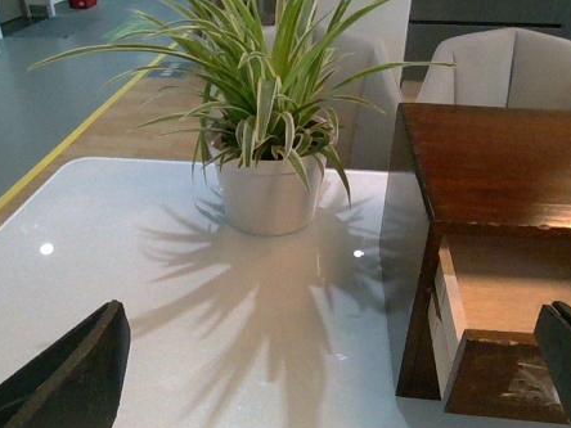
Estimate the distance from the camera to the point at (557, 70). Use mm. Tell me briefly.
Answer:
1136 millimetres from the camera.
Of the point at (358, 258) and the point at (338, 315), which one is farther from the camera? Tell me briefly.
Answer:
the point at (358, 258)
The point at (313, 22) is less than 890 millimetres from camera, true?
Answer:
Yes.
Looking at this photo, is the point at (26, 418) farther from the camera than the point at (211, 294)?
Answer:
No.
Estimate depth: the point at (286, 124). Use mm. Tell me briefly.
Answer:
574 millimetres or so.
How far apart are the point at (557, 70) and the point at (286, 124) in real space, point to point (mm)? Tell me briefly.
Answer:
854 millimetres
